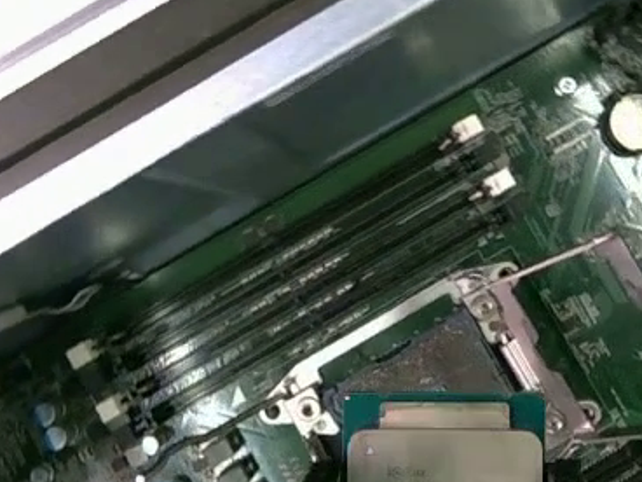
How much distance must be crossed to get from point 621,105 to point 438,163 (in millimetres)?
67

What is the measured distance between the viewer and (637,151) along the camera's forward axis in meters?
0.229

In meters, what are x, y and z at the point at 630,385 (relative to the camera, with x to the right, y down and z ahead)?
(0.109, 0.051, 0.234)

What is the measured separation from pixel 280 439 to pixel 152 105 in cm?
17.5

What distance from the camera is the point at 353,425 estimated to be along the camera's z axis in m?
0.155

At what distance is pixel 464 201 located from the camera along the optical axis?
9.32 inches

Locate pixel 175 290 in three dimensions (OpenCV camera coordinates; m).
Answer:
(-0.051, 0.017, 0.254)

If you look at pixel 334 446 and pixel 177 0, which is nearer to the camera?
pixel 177 0

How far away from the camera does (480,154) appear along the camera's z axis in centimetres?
22.3

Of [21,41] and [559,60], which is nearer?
[559,60]

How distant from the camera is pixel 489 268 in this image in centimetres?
23.9

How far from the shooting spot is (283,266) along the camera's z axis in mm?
247

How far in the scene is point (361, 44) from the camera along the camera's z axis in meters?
0.097

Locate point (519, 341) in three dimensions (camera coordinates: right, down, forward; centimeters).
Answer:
(6.7, 3.4, 22.8)

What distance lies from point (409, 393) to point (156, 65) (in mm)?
95

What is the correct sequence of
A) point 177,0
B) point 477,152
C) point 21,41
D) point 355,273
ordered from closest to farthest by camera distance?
point 177,0 < point 477,152 < point 355,273 < point 21,41

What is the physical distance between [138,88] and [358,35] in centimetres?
3.1

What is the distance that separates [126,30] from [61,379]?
191 mm

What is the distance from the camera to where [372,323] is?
0.801ft

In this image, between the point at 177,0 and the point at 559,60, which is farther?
the point at 559,60

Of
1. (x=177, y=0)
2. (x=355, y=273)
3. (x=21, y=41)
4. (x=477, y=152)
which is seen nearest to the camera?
(x=177, y=0)

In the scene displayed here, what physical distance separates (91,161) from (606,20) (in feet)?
0.652

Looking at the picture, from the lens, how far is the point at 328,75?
145 mm
